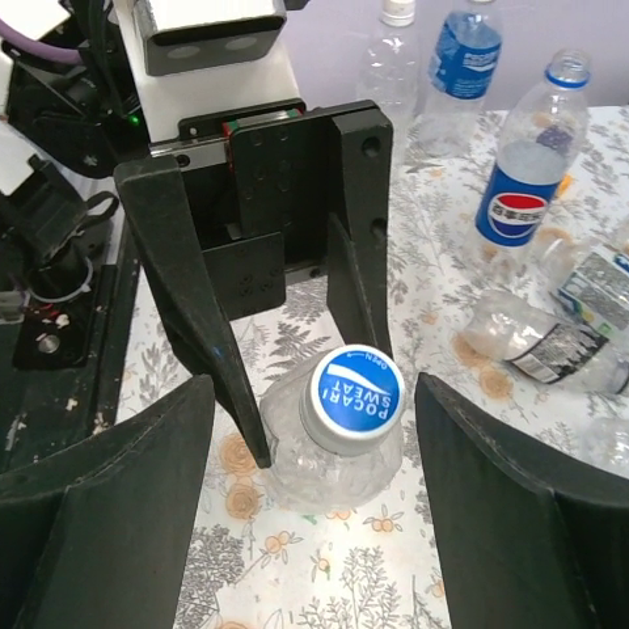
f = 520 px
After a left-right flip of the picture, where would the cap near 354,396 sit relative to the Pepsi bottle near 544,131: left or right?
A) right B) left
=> A)
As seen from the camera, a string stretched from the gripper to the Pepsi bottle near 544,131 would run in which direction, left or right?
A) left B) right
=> B)
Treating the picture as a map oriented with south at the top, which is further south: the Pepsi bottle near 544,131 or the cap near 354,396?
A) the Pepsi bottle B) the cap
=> A)
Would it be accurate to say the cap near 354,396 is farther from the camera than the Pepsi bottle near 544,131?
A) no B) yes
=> A)
